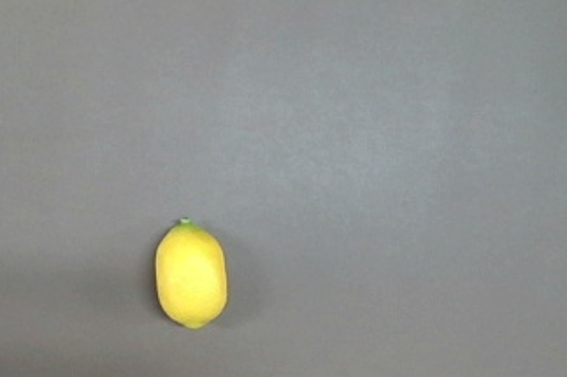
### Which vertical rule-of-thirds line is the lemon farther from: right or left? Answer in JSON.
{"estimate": "right"}

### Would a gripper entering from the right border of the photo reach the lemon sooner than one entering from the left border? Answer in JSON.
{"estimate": "no"}

